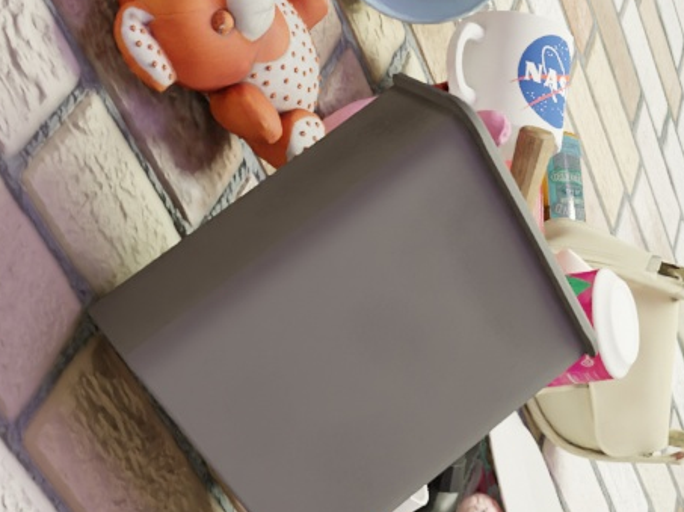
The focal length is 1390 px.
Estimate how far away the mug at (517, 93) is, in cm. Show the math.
Edge pixels: (508, 10), (508, 158)
Actual span ≈ 11.4 cm
Span in the image = 158 - 10 = 148 px
Distance from the camera = focal length · actual span / span in the image = 1390 · 11.4 / 148 = 107.1 cm
